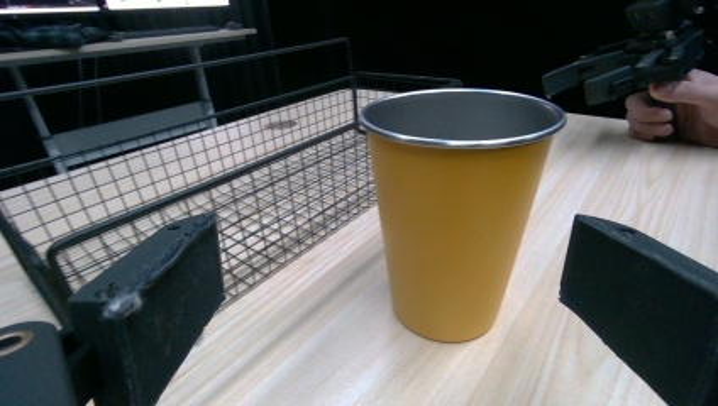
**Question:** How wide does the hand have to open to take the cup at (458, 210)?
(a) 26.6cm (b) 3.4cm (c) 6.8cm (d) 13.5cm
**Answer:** c

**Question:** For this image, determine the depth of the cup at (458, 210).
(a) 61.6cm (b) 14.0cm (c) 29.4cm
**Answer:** b

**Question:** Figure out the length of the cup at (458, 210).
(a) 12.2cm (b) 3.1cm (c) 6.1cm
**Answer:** a

